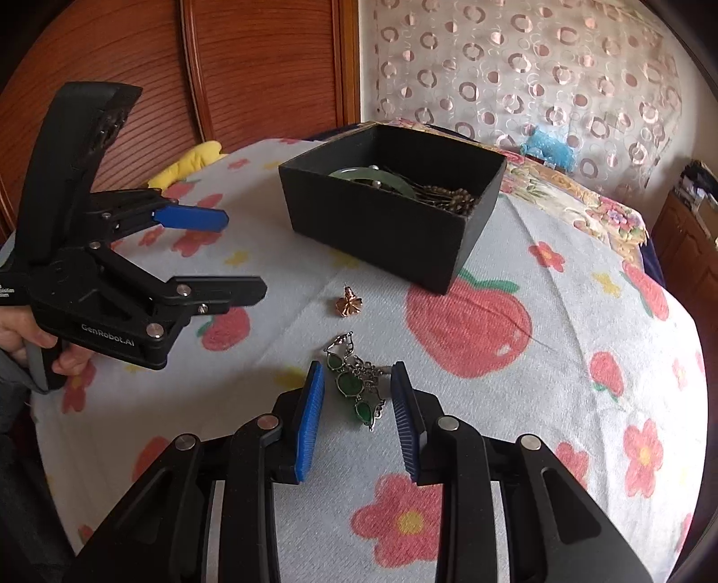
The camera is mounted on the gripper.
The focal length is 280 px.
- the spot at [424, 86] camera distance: 151.7 centimeters
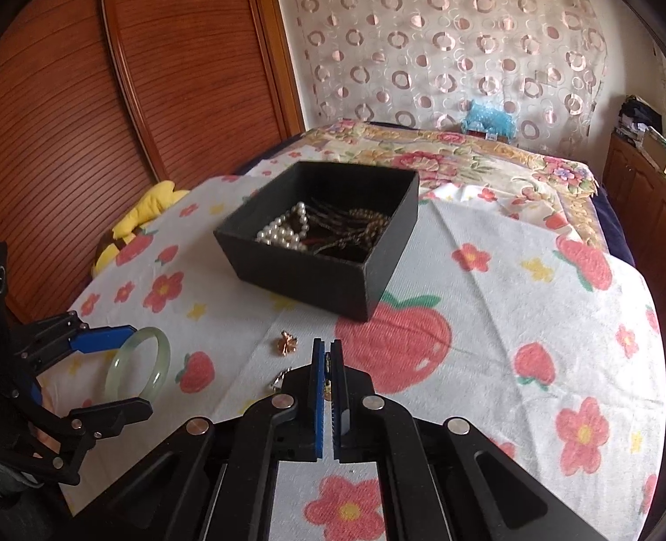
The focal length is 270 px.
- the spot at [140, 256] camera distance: 30.7 centimeters
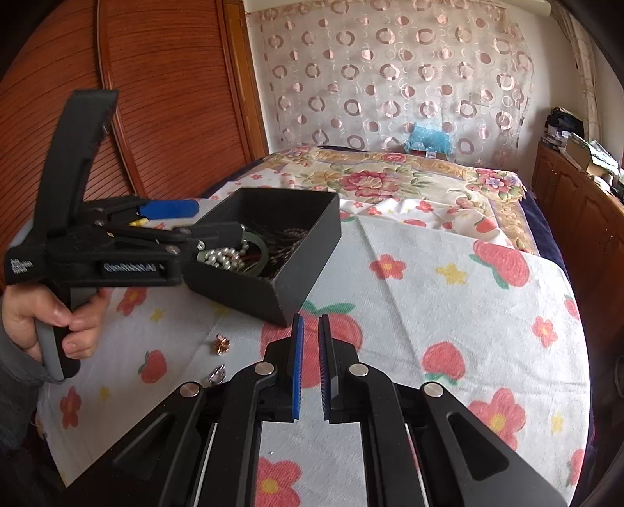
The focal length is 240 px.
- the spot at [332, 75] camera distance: 151.5 centimeters
